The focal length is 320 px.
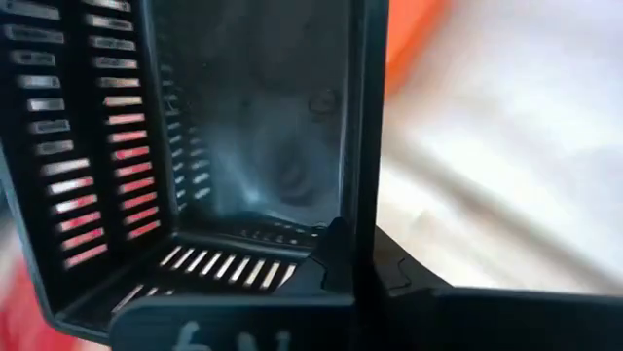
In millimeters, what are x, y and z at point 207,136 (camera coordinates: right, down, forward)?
(-66, -26, 202)

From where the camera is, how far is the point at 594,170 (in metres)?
0.214

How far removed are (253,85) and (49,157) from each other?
10.6 cm

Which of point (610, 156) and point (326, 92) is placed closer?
point (326, 92)

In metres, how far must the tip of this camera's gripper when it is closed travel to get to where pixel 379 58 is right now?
0.059

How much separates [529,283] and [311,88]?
234 mm

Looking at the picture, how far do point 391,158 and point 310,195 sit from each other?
0.489ft

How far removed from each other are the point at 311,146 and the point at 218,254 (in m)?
0.088

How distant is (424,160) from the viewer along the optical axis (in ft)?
0.849

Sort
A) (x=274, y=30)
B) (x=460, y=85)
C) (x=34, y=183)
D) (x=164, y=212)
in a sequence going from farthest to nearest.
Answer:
(x=460, y=85)
(x=164, y=212)
(x=274, y=30)
(x=34, y=183)

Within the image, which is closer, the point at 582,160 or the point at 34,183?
the point at 34,183

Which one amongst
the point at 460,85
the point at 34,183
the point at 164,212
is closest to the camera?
the point at 34,183

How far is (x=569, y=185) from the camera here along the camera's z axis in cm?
21.7

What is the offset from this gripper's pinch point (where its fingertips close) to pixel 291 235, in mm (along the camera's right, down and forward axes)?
(-23, 18, 90)

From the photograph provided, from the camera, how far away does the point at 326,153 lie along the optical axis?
185 mm

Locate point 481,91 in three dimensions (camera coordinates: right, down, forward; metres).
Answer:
(0.138, -0.069, 0.253)

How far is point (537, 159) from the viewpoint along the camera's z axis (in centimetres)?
22.8

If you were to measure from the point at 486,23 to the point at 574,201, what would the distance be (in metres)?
0.157

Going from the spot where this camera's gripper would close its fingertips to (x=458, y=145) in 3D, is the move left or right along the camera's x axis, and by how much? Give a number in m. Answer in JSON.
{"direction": "right", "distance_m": 0.107}

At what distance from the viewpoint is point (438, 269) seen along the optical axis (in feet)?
0.913

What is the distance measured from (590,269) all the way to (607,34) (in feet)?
0.573

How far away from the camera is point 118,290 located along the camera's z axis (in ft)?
0.552

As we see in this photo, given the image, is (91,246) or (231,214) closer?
(91,246)

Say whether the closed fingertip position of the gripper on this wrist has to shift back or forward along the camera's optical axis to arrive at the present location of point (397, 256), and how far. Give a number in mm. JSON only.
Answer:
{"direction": "back", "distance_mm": 36}

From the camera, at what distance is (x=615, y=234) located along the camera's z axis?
202 mm

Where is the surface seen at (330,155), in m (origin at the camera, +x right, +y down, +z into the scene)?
(0.011, -0.013, 0.184)

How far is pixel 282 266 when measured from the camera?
0.607ft
